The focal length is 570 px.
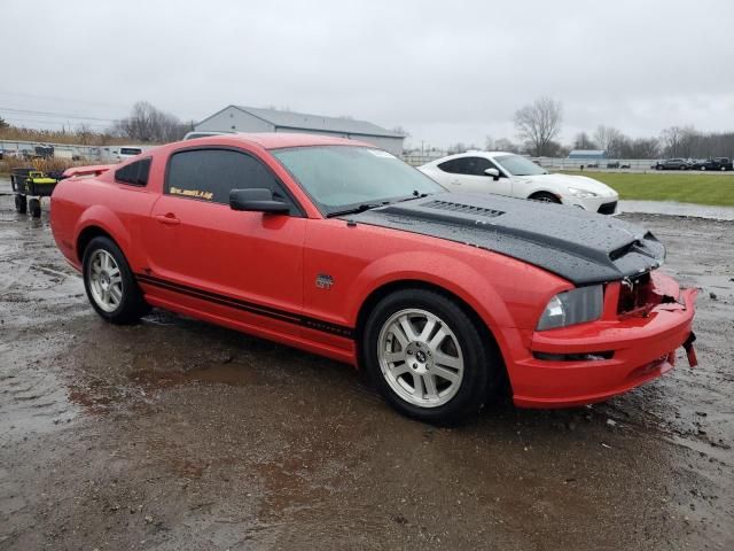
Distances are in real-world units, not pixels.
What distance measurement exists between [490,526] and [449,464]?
459mm

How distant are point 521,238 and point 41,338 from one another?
3718 mm

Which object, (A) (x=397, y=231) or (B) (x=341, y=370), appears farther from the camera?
(B) (x=341, y=370)

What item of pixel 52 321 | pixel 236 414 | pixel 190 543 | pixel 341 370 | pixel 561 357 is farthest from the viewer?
pixel 52 321

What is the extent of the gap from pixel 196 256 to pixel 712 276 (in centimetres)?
599

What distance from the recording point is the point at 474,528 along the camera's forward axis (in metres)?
2.34

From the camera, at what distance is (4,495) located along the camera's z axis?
2523mm

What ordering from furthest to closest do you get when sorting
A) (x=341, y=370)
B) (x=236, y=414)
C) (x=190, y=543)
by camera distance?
(x=341, y=370)
(x=236, y=414)
(x=190, y=543)

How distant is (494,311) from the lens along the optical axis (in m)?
2.78

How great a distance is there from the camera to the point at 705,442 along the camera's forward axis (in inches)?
118

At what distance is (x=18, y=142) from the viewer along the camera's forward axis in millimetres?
38438

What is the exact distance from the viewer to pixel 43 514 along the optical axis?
2.39m

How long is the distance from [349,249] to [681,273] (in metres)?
5.36

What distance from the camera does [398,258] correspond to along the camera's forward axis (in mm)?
3059

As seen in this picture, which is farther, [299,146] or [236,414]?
[299,146]

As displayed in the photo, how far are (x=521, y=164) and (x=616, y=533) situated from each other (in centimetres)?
934

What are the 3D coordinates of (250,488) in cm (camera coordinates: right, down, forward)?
(-53, 96, 260)

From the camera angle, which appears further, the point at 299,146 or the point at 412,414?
the point at 299,146

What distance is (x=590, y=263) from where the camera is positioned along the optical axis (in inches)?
114

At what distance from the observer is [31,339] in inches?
176

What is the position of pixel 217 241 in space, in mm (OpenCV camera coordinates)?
(-997, -225, 3820)

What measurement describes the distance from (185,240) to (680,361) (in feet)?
12.0

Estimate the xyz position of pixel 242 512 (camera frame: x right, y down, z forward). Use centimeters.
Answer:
(-53, 100, 243)
